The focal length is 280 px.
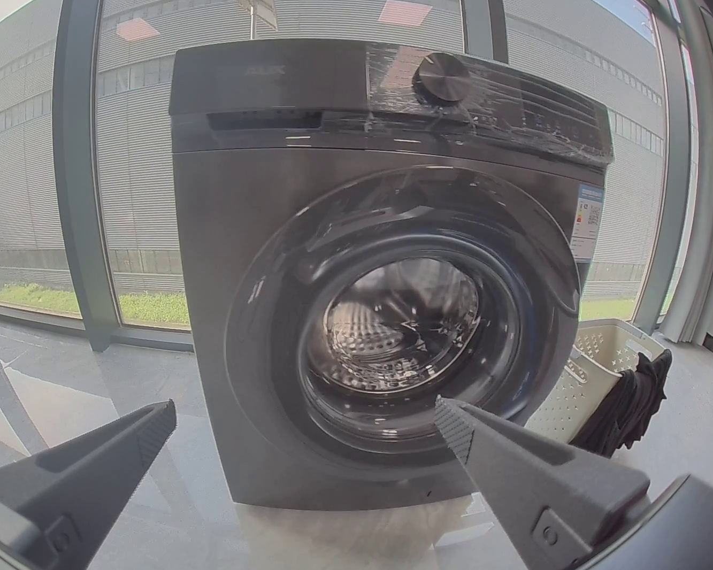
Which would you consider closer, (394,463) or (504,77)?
(504,77)

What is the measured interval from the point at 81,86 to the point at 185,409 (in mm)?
1167

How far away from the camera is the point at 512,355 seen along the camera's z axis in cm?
36.3

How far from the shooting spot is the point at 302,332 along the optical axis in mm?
308

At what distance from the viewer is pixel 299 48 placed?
212mm

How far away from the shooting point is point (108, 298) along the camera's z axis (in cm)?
83.7

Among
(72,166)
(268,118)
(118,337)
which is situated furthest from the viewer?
(118,337)

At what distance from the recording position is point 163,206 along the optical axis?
78.8 centimetres

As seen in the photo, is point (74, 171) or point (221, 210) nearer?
point (221, 210)

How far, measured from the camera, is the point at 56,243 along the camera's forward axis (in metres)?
0.732

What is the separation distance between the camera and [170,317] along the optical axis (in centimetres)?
94.8

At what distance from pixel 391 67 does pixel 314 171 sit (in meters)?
0.133

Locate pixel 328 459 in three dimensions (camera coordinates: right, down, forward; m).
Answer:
(-0.032, 0.257, 0.375)

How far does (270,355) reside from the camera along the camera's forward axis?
30.3 centimetres

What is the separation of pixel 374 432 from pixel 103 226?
1.126 meters

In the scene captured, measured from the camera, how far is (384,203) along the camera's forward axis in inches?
10.10

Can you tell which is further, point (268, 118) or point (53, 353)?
point (53, 353)

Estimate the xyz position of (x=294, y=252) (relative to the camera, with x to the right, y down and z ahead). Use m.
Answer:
(-0.058, -0.031, 0.258)

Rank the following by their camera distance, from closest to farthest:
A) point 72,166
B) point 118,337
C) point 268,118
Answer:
point 268,118
point 72,166
point 118,337

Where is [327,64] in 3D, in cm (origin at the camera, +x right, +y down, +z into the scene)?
(-1.9, -21.1, 22.0)

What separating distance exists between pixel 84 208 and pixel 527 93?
1219 millimetres

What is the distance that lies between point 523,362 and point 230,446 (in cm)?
46.2

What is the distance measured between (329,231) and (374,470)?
1.224ft
